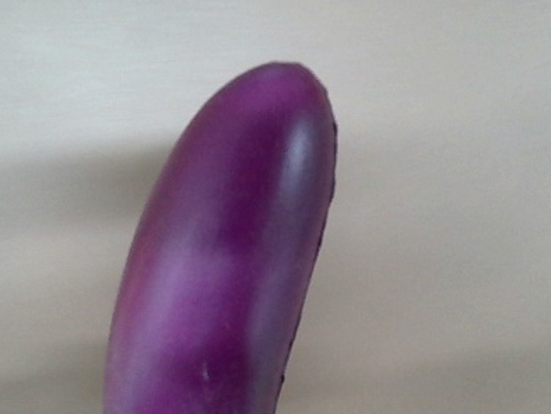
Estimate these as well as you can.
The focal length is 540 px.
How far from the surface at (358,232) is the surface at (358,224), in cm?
0.4 centimeters
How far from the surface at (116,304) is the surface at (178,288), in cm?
2.2 centimeters
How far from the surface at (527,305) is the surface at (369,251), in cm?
8.7 centimeters
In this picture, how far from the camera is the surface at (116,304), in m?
0.107 meters
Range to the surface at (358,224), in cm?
24.9 centimeters
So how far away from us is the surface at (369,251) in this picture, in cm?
25.2 centimeters
